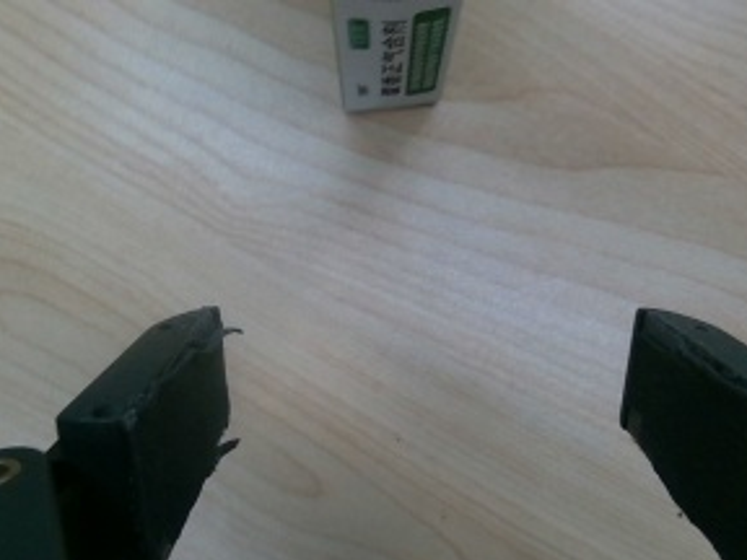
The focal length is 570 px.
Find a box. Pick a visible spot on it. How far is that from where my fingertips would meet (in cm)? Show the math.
Where the fingertips would meet: pixel (424, 343), depth: about 11.2 cm
Box: pixel (392, 53), depth: about 13.4 cm
Forward = object depth - fingertip depth = 13.4 - 11.2 = 2.2 cm
Right of the fingertips: about -0.6 cm
Down from the fingertips: about -6.8 cm
Total distance = sqrt(forward^2 + right^2 + down^2) = sqrt(2.2^2 + (-0.6)^2 + (-6.8)^2) = 7.2 cm
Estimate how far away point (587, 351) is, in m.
0.16
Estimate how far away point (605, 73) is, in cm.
16.7
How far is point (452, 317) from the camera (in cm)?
15.7
